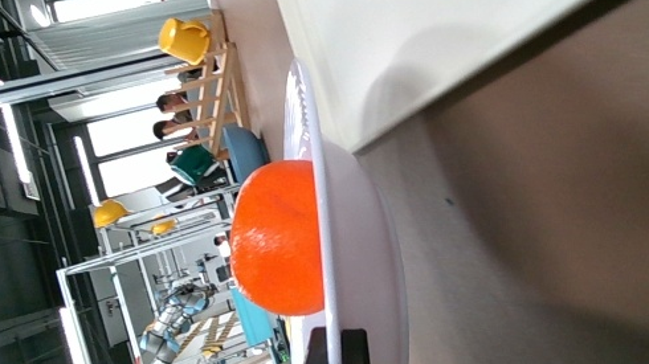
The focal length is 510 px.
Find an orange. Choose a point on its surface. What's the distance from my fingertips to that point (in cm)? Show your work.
Where the fingertips would meet: pixel (343, 354), depth ≈ 16.4 cm
Orange: pixel (274, 241), depth ≈ 19.5 cm
Ahead = object depth - fingertip depth = 19.5 - 16.4 = 3.1 cm
Right of the fingertips ≈ -2.8 cm
Down from the fingertips ≈ -3.2 cm
Straight-line distance = sqrt(ahead^2 + right^2 + down^2) = sqrt(3.1^2 + (-2.8)^2 + (-3.2)^2) = 5.3 cm
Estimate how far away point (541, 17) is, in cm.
14.2
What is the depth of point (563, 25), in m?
0.147
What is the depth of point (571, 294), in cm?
17.9
